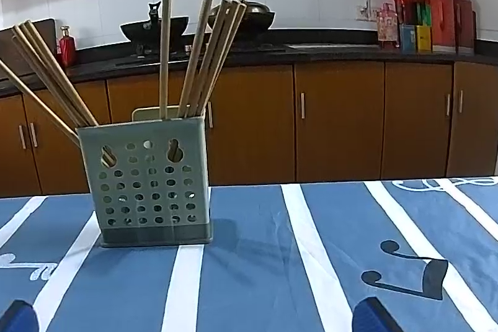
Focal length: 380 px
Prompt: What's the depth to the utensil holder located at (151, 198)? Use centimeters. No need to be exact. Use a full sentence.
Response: The z-distance from the camera to the utensil holder located at (151, 198) is 40 cm.

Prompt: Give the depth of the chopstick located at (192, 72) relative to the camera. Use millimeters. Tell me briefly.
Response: The chopstick located at (192, 72) sits 325 mm from the camera.

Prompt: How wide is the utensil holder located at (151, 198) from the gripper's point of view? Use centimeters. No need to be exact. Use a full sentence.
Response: Width-wise, the utensil holder located at (151, 198) comes in at 13 cm.

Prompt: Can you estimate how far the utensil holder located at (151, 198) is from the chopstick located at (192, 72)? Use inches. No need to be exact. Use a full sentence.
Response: The real-world distance between the chopstick located at (192, 72) and the utensil holder located at (151, 198) is approximately 6 in.

